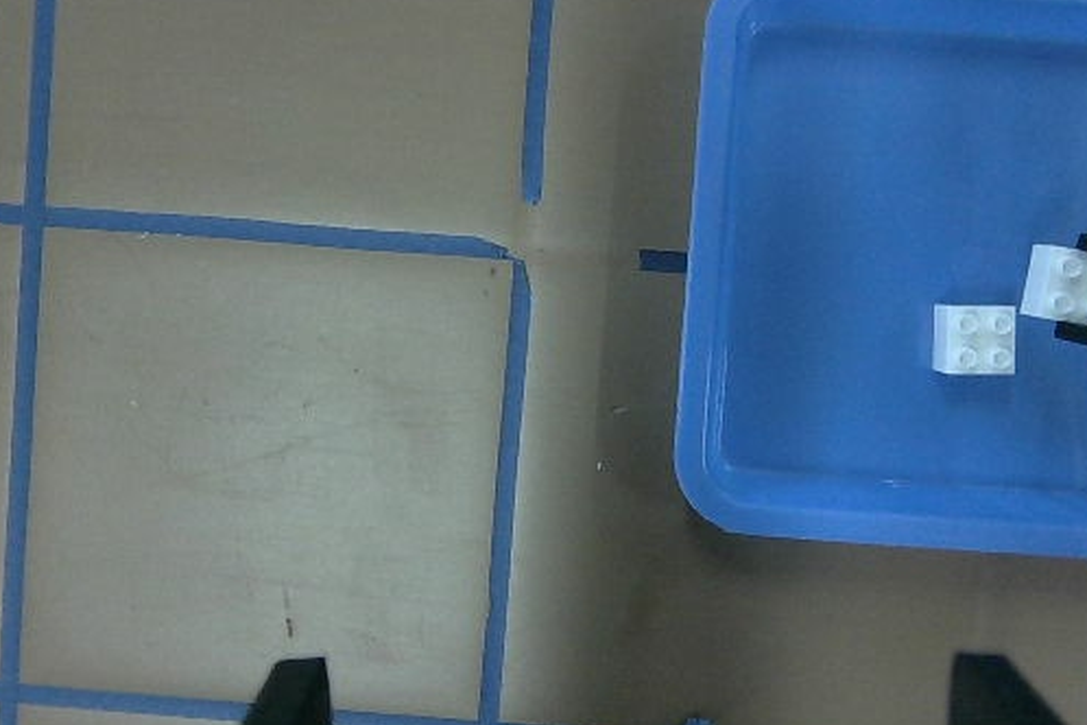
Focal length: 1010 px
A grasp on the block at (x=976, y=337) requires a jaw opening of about four centimetres.
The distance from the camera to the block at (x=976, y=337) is forty-seven centimetres.
